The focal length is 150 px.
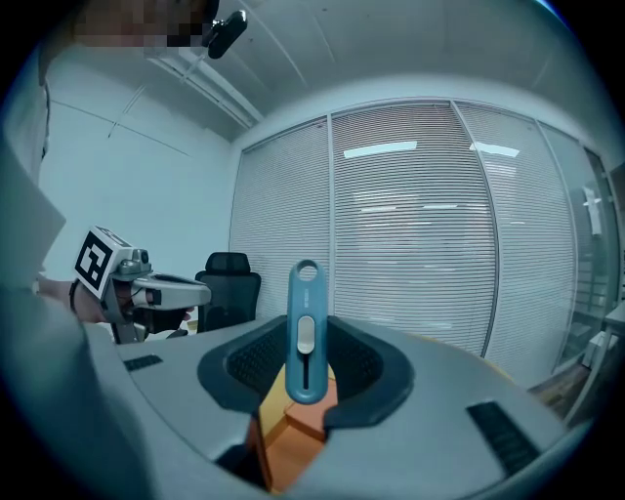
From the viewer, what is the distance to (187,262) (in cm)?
121.1

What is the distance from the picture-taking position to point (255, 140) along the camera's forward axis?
4.726ft

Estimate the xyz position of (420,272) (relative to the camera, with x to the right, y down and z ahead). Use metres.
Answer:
(0.648, 0.154, 0.761)

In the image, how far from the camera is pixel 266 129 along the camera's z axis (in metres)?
1.397

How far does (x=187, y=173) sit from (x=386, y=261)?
6.589 ft

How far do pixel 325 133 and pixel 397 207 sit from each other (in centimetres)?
89.8

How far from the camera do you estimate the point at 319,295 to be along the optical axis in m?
0.103

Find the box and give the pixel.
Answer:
(292, 435)

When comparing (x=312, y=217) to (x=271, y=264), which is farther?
(x=271, y=264)

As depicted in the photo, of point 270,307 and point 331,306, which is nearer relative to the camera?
point 331,306

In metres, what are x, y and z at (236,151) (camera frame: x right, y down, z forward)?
(-0.958, -1.219, 1.572)

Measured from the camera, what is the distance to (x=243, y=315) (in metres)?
1.035

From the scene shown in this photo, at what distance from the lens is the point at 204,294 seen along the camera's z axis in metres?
0.173

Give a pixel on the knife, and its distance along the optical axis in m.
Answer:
(304, 333), 0.093 m

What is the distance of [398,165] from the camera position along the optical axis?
84.2 centimetres

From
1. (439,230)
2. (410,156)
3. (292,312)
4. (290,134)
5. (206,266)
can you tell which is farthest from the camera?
(290,134)

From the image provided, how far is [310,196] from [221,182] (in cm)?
126.2

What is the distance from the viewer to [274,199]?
1.255m

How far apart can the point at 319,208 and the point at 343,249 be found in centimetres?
35.4
